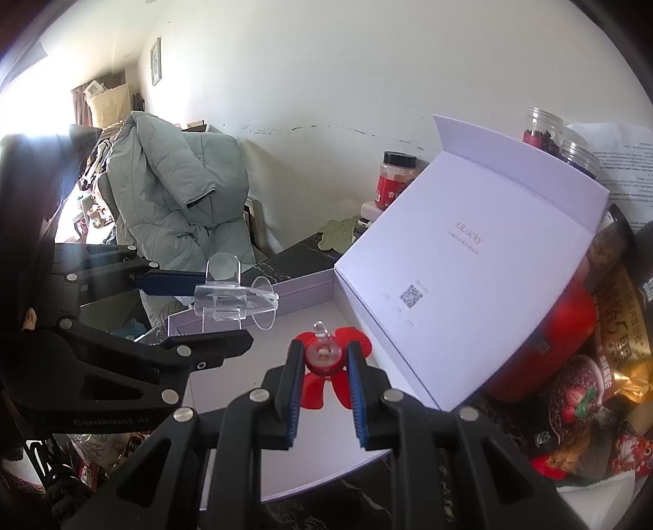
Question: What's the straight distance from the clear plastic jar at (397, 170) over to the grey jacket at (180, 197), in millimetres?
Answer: Close to 592 millimeters.

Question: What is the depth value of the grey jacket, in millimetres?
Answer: Its depth is about 614 millimeters.

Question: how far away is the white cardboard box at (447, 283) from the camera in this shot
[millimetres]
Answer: About 220 millimeters from the camera.

